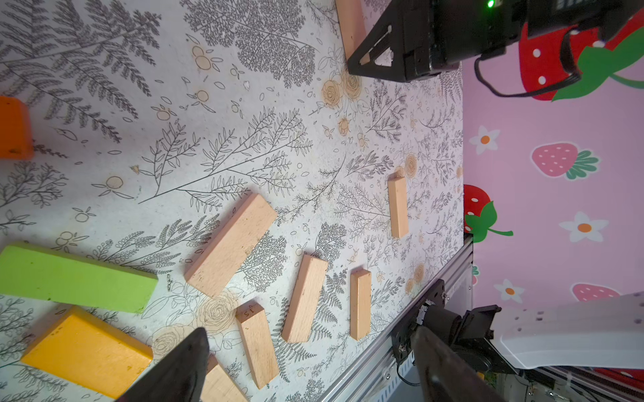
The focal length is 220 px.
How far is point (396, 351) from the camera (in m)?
0.403
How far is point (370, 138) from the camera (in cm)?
31.4
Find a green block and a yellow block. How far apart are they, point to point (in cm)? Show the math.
Green block: pixel (117, 285), depth: about 15.0 cm
Yellow block: pixel (84, 350), depth: about 14.1 cm
Offset in the image plane: about 3.9 cm
Depth offset = 15.0 - 14.1 = 0.9 cm
Distance = sqrt(offset in the image plane^2 + depth offset^2) = sqrt(3.9^2 + 0.9^2) = 4.0 cm
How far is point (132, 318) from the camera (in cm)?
16.6
